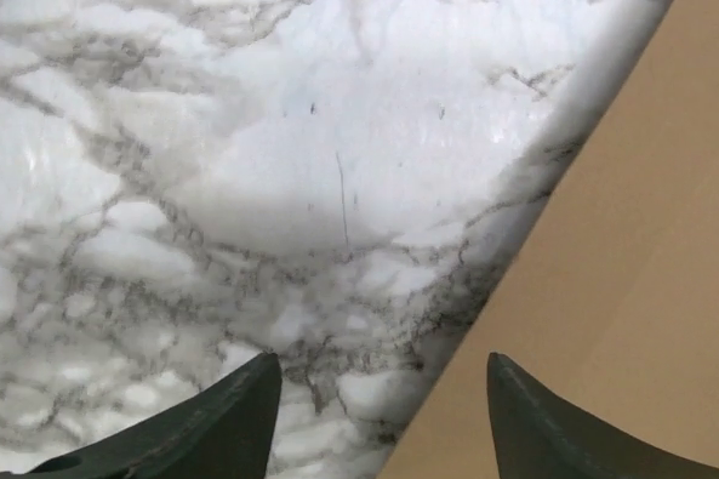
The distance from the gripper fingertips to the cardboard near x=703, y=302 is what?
About 164 mm

